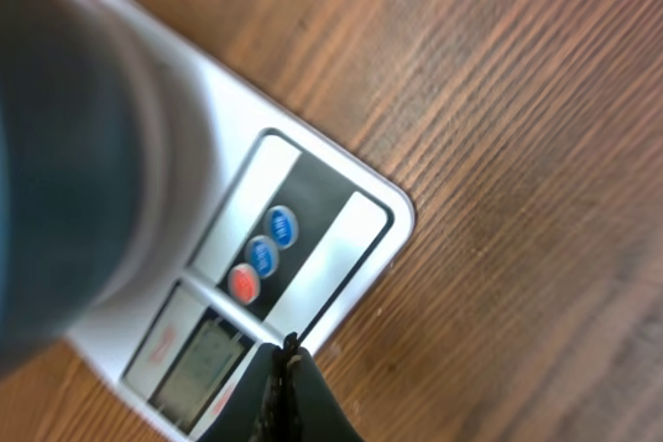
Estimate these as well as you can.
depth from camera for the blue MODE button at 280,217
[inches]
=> About 5.8 inches.
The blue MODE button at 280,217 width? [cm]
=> Close to 1.2 centimetres.
